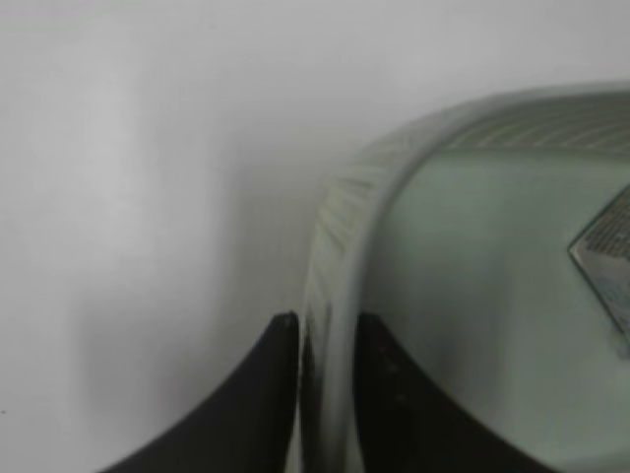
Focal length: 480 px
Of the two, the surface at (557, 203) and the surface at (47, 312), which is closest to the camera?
surface at (47, 312)

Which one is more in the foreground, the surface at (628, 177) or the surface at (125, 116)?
surface at (125, 116)

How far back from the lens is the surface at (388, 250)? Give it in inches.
6.7

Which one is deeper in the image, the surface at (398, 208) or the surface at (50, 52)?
surface at (398, 208)

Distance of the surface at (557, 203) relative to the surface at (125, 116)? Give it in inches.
6.1

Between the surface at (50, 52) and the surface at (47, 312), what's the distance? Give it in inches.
3.1

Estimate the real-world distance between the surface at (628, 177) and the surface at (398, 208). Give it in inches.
3.7

